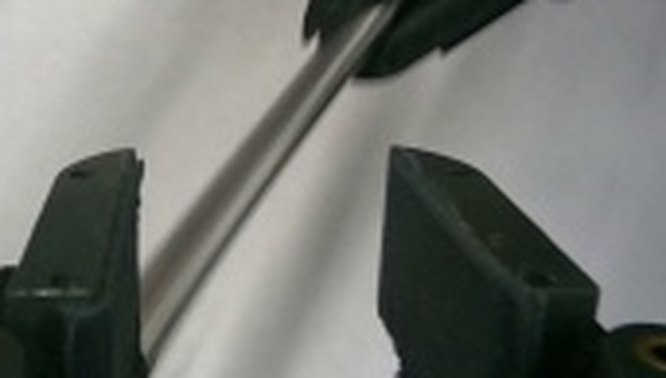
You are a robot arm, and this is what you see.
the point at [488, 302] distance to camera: 8 cm
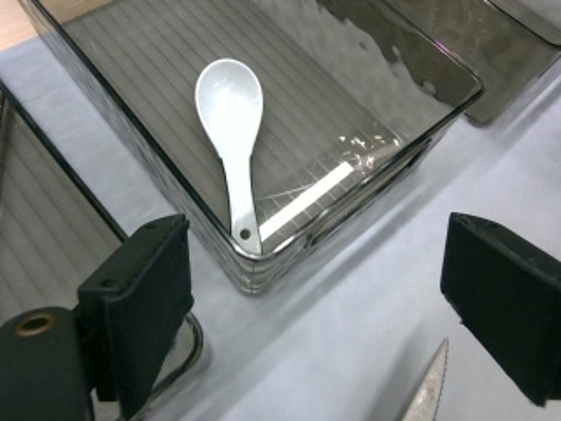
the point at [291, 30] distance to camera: 29 cm
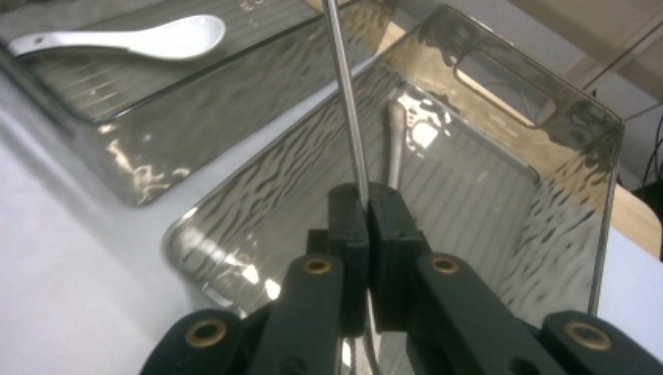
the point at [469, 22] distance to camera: 26 cm
